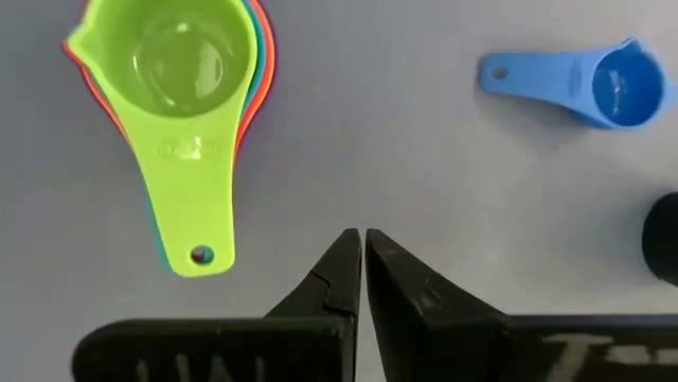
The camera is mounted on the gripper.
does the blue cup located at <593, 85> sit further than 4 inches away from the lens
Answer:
yes
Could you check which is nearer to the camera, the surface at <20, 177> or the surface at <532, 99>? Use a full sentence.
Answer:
For the surface at <20, 177> versus the surface at <532, 99>, closer to the camera is the surface at <20, 177>.
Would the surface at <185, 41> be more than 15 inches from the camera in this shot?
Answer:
no
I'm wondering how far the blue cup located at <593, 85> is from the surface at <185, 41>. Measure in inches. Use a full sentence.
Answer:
The vector from the surface at <185, 41> to the blue cup located at <593, 85> has a length of 11.0 inches.
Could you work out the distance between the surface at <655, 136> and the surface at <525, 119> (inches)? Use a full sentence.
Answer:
The surface at <525, 119> lies at a distance from the surface at <655, 136> of about 5.0 inches.
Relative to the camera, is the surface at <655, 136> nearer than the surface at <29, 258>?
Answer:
no
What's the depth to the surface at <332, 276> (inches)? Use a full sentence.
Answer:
In this image, the depth of the surface at <332, 276> is roughly 2.9 inches.
